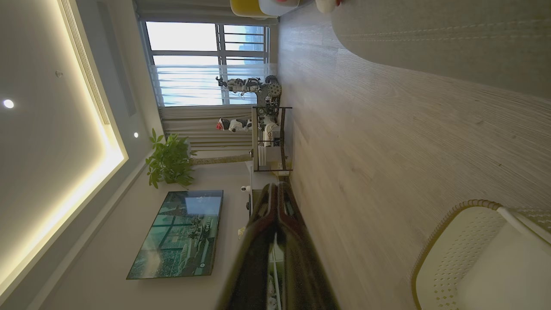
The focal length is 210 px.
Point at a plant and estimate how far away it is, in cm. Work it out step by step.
Location: (169, 162)
Endpoints: (168, 183), (173, 134)
Apparent span = sqrt((173 - 168)**2 + (183 - 134)**2) = 49 px
Actual span ~ 79.5 cm
Distance = focal length * actual span / apparent span = 210 * 79.5 / 49 = 340.7 cm
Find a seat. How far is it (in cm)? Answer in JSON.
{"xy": [483, 269], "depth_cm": 38.6}
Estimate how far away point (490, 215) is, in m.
0.332
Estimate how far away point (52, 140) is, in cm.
240.9
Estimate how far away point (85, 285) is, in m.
2.137
